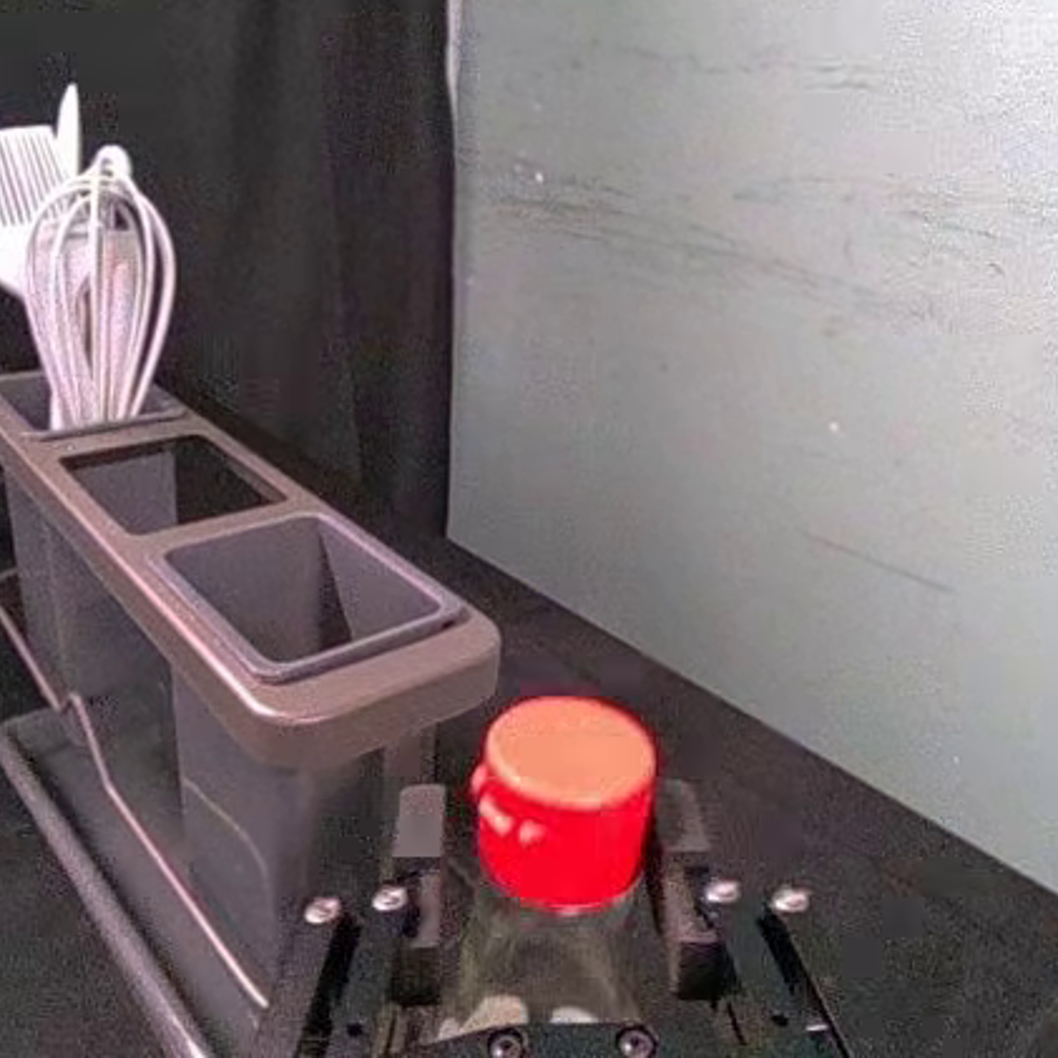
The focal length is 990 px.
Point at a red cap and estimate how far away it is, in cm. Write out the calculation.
Pixel: (561, 787)
Opposite edges: (549, 905), (571, 700)
Size in pixels = √((571 - 549)² + (905 - 700)²) = 206 px
Actual size ≈ 3.5 cm
Depth = focal length × actual size / size in pixels = 990 × 3.5 / 206 = 16.8 cm
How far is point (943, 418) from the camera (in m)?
0.661
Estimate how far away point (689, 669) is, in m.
0.878
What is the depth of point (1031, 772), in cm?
66.8
